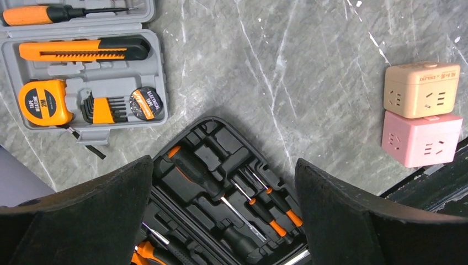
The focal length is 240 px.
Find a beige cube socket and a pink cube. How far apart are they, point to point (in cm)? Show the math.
Beige cube socket: at (421, 83), depth ≈ 26.9 cm
Pink cube: at (420, 140), depth ≈ 28.4 cm
Gap in the image plane ≈ 6.7 cm
Depth gap = 28.4 − 26.9 = 1.5 cm
Distance = √(gap in the image plane² + depth gap²) = √(6.7² + 1.5²) = 6.9 cm
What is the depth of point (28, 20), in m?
0.286
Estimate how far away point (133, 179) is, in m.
0.118
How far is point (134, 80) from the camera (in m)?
0.311
